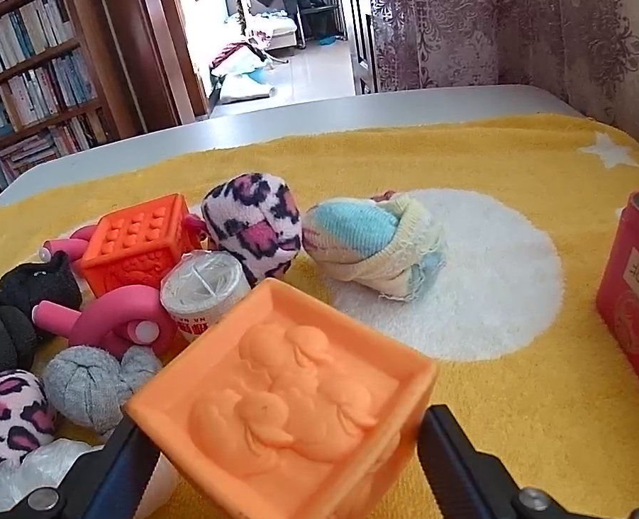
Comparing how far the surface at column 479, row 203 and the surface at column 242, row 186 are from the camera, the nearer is the surface at column 242, row 186.
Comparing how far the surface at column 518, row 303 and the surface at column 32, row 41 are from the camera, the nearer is the surface at column 518, row 303.
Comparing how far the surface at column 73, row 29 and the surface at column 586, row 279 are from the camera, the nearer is the surface at column 586, row 279.
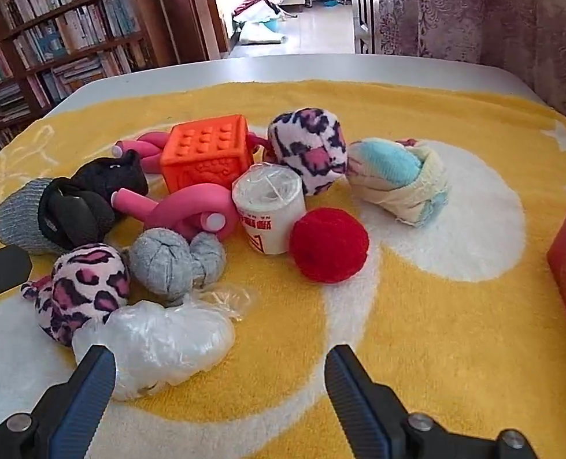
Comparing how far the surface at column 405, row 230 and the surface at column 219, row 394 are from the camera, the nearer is the surface at column 219, row 394.
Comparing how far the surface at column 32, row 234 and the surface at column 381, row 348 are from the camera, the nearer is the surface at column 381, row 348.
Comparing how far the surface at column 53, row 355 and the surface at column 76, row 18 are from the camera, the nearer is the surface at column 53, row 355.
